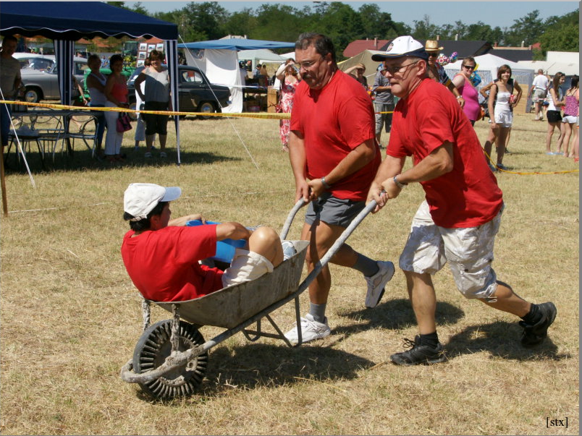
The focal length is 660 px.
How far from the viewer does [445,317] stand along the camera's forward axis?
497 cm

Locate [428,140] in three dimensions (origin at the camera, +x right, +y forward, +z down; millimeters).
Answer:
(747, 3576, -420)

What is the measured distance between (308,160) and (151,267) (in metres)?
1.46

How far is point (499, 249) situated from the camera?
22.0 ft

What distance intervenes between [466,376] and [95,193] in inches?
252

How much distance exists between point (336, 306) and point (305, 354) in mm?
927

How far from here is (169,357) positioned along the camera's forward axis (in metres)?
3.43

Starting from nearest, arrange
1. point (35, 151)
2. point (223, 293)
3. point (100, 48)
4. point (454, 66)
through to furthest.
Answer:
point (223, 293) < point (35, 151) < point (454, 66) < point (100, 48)

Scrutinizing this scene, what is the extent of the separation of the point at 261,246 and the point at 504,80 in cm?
972

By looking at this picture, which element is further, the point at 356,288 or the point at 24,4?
the point at 24,4

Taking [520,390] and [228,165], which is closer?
[520,390]

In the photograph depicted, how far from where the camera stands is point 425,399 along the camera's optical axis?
145 inches

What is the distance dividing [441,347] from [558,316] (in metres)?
1.13

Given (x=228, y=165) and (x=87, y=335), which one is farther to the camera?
(x=228, y=165)

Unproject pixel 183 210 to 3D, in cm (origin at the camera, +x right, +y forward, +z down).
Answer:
(-133, 817, -9)

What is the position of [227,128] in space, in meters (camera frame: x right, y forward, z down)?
(-1.74, 18.11, -2.46)

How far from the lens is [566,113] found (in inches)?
535

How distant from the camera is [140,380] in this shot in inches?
133

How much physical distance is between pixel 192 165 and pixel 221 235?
8514 mm

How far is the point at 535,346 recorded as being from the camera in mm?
4378

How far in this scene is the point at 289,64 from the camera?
1379 centimetres

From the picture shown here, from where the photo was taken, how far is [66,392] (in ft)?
12.1

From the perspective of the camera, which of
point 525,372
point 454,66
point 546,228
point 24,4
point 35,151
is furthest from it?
point 454,66
